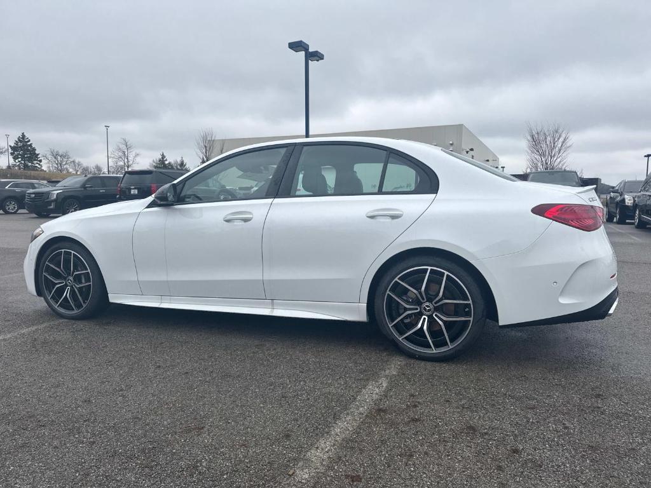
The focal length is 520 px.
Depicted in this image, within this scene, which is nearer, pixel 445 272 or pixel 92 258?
pixel 445 272

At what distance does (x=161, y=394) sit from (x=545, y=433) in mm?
2119

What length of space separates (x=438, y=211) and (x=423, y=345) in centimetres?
93

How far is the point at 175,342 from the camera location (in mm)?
4125

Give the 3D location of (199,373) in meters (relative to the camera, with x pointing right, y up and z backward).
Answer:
(-0.82, -0.85, -3.42)

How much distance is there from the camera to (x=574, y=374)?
339 cm

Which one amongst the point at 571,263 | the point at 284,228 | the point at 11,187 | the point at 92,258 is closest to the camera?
the point at 571,263

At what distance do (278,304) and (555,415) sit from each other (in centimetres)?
203

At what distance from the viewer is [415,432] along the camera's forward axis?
8.57ft

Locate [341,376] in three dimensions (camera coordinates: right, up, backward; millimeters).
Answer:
(104, -851, -3369)

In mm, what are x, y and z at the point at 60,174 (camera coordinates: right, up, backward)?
(-38734, 10159, -76562)

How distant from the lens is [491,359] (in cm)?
367

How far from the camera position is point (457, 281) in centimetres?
346

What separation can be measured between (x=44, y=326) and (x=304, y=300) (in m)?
2.41

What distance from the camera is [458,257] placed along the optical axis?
3494 mm

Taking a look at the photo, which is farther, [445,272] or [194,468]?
[445,272]

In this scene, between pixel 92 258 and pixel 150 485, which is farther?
pixel 92 258

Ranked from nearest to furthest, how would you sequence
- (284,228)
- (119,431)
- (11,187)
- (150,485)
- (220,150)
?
(150,485) < (119,431) < (284,228) < (11,187) < (220,150)

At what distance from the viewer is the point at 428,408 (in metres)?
2.87

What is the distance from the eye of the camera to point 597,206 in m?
3.56

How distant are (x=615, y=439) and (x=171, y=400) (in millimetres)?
2328

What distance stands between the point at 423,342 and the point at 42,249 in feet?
11.5

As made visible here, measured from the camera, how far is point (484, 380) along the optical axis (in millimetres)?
3275
